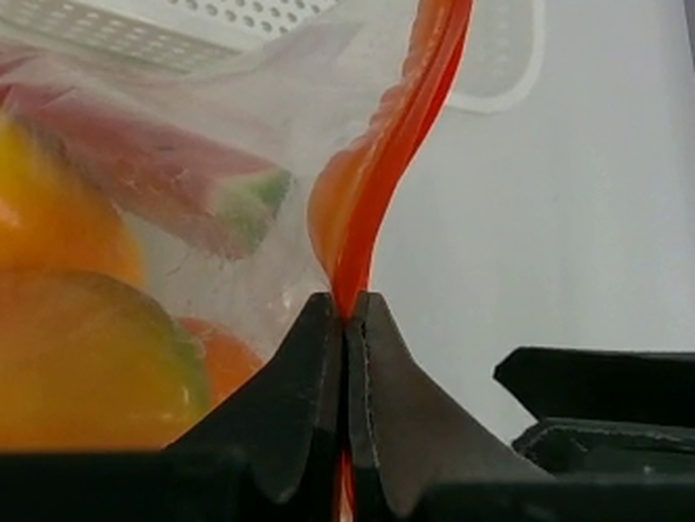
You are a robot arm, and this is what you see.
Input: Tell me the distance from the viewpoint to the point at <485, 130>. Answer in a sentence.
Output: The camera sees the point at <485, 130> at a depth of 22.4 in.
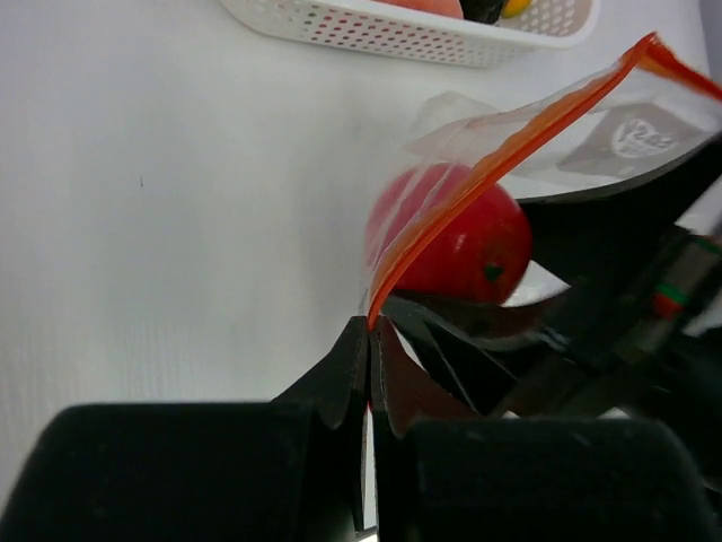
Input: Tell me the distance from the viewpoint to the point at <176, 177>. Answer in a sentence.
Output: The camera sees the point at <176, 177> at a depth of 11.8 in.
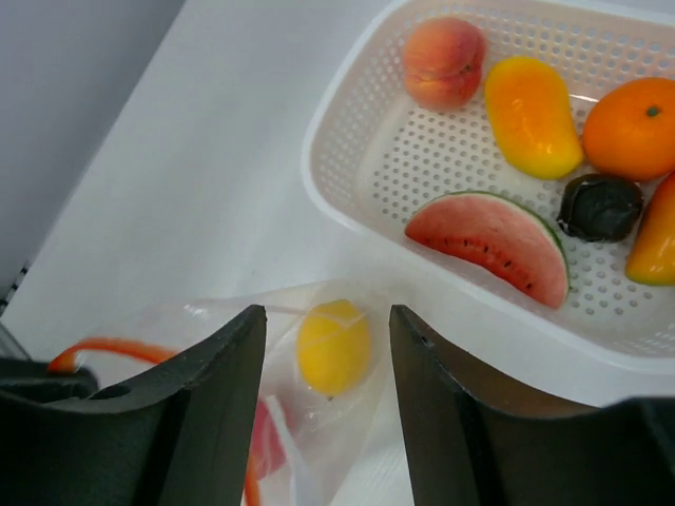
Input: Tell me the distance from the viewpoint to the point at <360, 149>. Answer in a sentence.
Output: The camera sees the point at <360, 149> at a depth of 17.1 in.
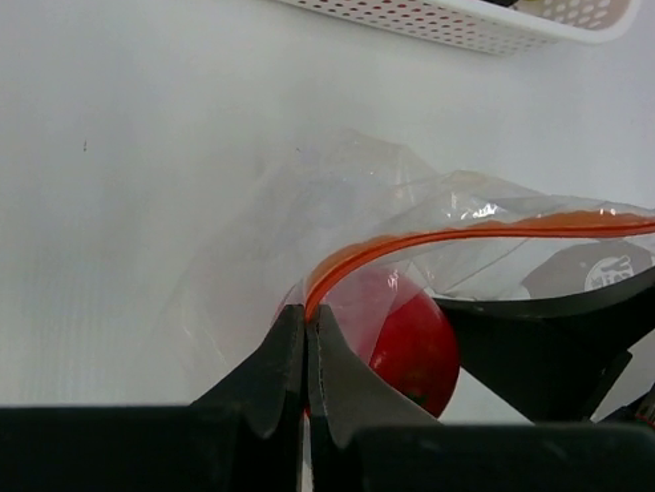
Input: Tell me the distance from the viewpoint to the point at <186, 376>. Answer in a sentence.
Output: The camera sees the point at <186, 376> at a depth of 12.1 in.
